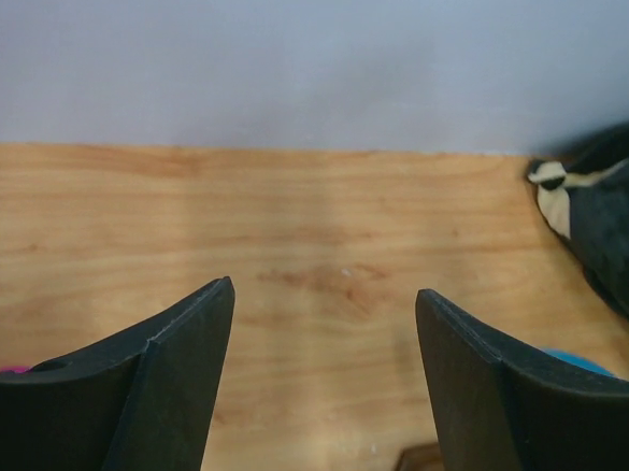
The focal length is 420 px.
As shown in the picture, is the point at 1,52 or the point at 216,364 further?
the point at 1,52

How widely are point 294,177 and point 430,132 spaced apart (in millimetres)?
150

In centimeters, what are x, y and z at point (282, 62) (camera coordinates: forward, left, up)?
(30.8, 2.4, 12.6)

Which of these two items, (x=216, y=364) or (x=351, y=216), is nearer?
(x=216, y=364)

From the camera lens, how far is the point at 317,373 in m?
0.38

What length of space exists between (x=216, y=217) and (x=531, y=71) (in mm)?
306

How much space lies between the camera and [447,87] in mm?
362

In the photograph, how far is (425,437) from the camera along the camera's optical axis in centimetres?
38.4

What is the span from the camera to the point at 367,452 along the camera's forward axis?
36.7cm

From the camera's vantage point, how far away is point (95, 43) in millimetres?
269

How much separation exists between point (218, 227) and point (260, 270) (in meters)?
0.06

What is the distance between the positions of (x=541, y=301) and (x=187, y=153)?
16.17 inches

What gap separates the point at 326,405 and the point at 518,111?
1.120ft

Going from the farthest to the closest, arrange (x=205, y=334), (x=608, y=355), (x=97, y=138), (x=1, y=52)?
(x=608, y=355) → (x=97, y=138) → (x=1, y=52) → (x=205, y=334)

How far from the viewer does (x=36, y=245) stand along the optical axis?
346mm

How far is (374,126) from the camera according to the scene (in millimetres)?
413

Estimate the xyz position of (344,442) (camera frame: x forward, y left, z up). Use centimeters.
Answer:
(36.5, -2.6, -18.2)

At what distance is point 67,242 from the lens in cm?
35.3

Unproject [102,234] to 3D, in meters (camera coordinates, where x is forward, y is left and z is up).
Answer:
(0.362, 0.182, 0.000)

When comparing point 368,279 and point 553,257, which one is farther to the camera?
point 553,257

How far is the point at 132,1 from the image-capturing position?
0.24 metres

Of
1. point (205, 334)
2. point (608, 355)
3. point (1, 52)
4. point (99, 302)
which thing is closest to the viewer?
point (205, 334)

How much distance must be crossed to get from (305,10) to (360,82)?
0.293 feet
